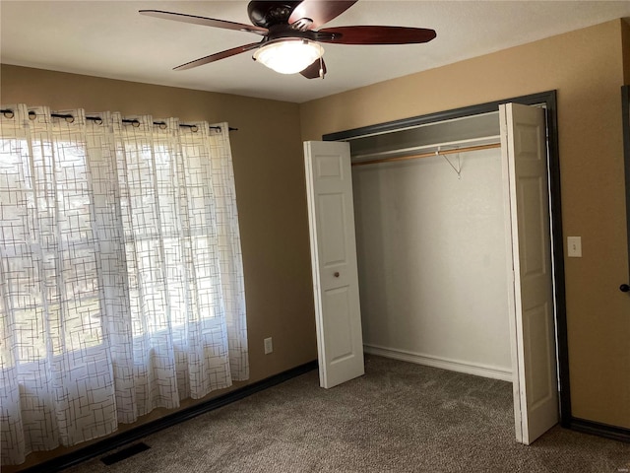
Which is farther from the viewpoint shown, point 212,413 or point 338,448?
point 212,413

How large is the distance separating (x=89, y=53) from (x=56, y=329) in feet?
5.17

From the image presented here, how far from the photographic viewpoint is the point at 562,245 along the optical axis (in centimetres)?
320

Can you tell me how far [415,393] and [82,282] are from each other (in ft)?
8.15

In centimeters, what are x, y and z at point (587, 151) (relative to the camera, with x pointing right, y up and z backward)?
(160, 50, -308)

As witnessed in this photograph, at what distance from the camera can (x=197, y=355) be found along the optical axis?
12.3ft

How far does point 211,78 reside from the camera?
3.61 m

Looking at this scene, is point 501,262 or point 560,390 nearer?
point 560,390

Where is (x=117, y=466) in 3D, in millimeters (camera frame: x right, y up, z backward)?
(-1183, -1377, -3139)

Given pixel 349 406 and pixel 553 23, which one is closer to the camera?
pixel 553 23

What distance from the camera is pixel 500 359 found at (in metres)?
4.20

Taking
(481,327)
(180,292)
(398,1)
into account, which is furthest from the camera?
(481,327)

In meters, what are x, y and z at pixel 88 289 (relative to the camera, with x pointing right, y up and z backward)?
(-1.38, -0.32, -3.19)

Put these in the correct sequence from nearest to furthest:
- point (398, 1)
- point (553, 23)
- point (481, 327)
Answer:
point (398, 1), point (553, 23), point (481, 327)

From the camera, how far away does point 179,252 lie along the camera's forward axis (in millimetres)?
3643

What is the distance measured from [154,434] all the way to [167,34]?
8.41 feet

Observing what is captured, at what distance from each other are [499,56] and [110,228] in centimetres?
271

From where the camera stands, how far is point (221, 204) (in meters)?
3.92

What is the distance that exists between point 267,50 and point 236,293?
2.35 meters

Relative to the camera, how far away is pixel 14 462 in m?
2.89

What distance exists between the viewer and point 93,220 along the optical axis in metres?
3.21

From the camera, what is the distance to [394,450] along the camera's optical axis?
309 centimetres

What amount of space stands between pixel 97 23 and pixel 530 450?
3.18 metres
